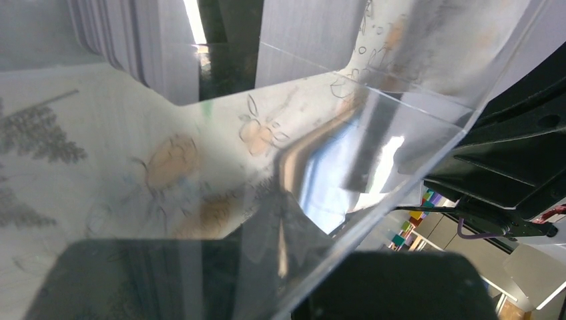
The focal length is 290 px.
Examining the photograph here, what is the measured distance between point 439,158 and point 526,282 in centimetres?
106.9

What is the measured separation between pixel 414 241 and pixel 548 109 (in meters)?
4.65

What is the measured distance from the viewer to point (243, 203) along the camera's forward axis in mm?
132

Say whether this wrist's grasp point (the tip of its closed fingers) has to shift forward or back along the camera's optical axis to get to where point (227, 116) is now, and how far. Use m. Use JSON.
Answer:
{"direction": "back", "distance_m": 0.053}

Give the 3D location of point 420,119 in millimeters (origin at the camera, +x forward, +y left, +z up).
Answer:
(188, -89, 29)

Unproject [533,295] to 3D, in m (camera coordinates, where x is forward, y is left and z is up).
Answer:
(0.868, -0.761, -0.403)

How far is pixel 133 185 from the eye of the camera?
83 mm

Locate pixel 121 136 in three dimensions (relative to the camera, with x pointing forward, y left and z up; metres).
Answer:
(0.073, 0.042, 0.007)

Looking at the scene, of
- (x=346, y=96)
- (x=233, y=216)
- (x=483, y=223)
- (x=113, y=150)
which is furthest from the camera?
(x=483, y=223)

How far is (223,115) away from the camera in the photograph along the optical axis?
0.10m

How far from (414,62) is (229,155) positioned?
153 millimetres

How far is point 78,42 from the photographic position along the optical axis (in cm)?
5.6

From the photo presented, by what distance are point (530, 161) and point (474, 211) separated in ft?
0.64

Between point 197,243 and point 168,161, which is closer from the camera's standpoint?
point 168,161

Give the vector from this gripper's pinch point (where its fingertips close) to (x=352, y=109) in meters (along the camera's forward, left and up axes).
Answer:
(0.011, -0.040, 0.049)

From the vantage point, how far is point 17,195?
0.06m

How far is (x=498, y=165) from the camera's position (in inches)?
6.88

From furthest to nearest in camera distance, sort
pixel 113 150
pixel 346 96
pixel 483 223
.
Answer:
pixel 483 223 → pixel 346 96 → pixel 113 150

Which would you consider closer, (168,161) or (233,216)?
(168,161)

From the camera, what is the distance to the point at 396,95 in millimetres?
185

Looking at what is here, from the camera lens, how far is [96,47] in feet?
0.19

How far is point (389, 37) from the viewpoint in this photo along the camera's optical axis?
156 mm

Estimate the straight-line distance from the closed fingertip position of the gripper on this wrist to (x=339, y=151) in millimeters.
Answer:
42

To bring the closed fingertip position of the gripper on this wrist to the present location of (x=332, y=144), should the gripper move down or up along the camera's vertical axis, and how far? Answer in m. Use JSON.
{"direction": "up", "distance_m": 0.029}

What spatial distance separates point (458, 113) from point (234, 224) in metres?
0.16

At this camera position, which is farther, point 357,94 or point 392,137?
point 392,137
